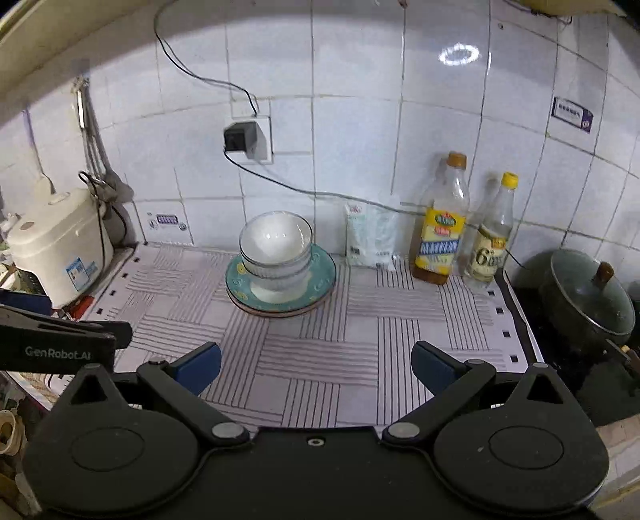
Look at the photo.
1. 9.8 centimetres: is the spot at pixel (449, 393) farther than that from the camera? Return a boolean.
False
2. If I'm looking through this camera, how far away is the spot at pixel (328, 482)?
4.3 centimetres
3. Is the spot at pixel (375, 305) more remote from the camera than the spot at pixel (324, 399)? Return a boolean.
True
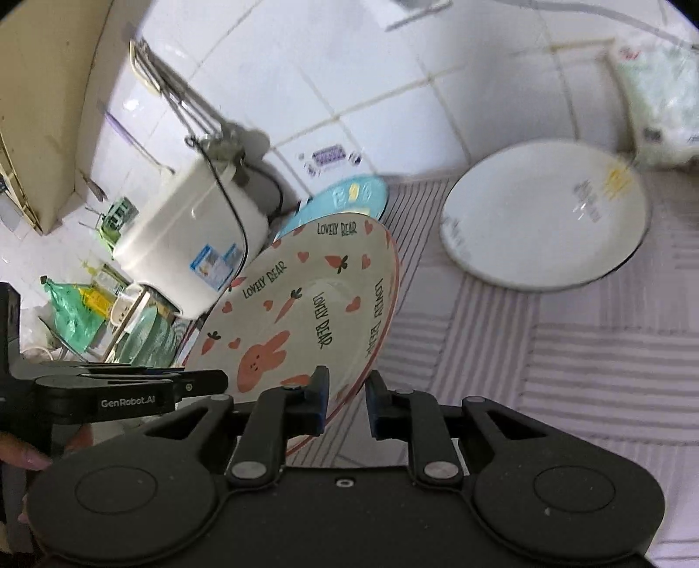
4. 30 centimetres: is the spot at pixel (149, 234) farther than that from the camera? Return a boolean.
True
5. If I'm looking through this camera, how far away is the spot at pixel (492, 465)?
5.5 centimetres
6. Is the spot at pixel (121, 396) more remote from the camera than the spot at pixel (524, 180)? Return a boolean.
False
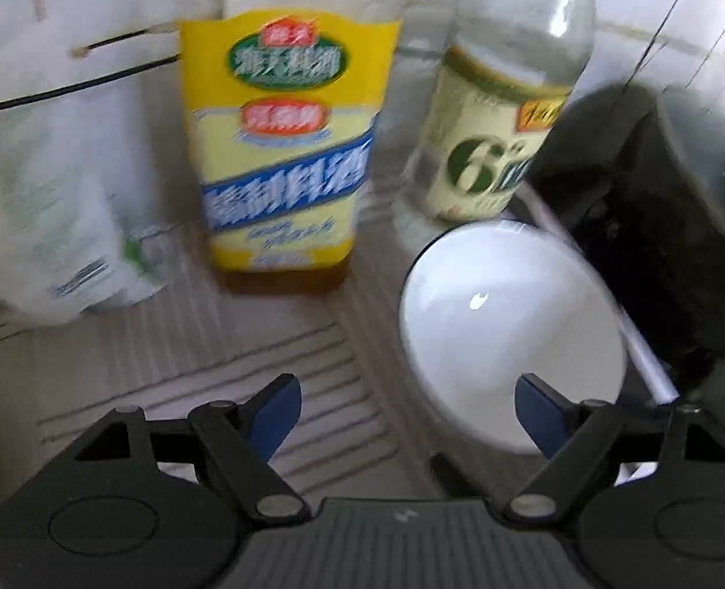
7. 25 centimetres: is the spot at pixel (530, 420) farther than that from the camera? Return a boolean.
False
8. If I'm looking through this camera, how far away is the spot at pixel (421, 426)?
21.3 centimetres
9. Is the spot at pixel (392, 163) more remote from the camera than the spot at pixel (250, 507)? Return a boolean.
True
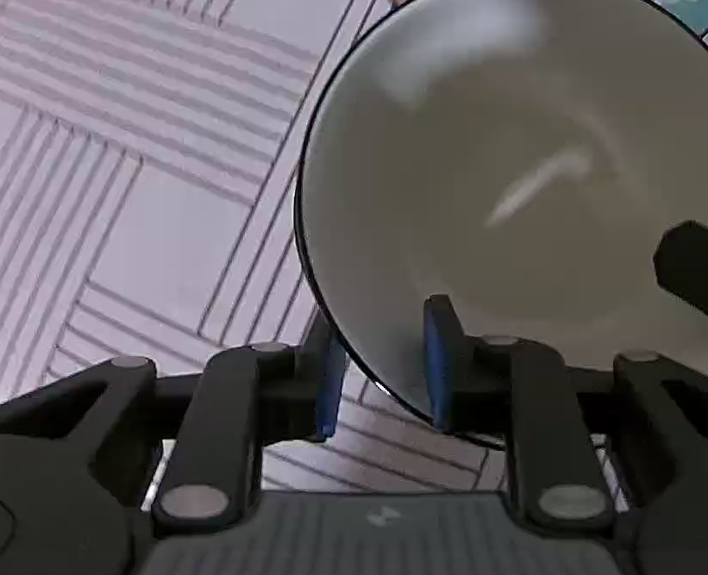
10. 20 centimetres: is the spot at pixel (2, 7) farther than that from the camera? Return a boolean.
True
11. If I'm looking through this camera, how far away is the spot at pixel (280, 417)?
10.1 centimetres
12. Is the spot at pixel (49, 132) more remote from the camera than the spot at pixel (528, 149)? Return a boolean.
True
